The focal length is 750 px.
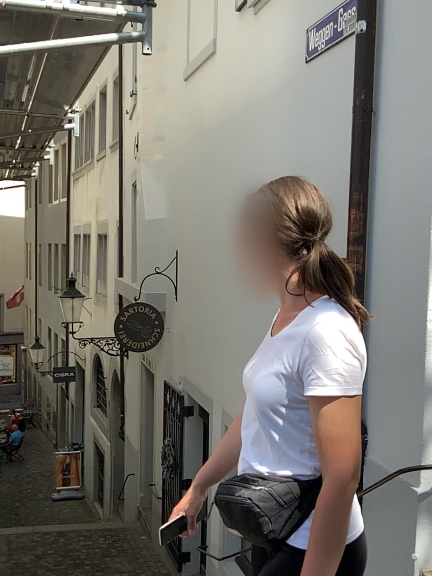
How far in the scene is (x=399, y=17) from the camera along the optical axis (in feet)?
11.9

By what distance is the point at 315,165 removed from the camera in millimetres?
4453

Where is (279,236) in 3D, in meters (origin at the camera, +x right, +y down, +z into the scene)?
(0.13, -0.11, 1.56)

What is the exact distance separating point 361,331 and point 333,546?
425mm

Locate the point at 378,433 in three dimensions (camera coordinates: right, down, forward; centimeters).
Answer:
(83, 74, 382)

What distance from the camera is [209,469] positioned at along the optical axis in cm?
193

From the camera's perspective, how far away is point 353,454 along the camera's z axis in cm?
143

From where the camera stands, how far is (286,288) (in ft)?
5.29

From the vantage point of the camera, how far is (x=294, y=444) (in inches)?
59.6

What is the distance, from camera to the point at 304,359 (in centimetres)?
148

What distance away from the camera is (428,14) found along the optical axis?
3396 millimetres

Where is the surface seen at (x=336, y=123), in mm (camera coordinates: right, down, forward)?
(691, -944, 4336)

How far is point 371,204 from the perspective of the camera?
3836mm
